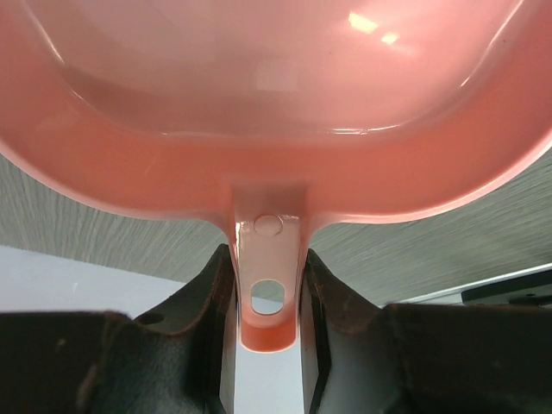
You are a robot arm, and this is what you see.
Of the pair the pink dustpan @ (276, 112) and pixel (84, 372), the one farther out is the pink dustpan @ (276, 112).
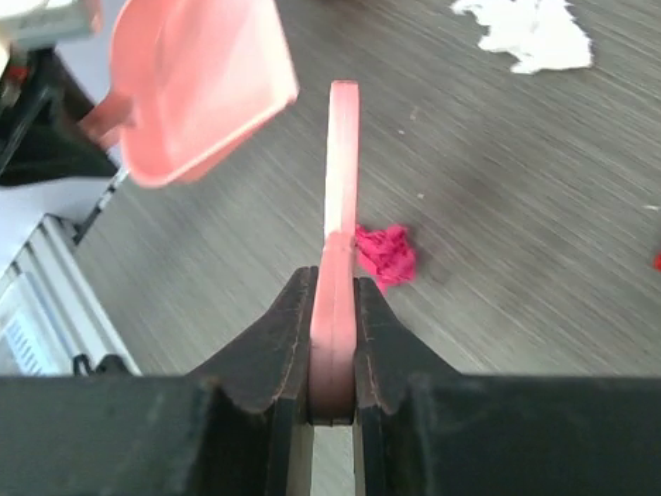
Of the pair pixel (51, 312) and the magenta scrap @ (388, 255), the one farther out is pixel (51, 312).
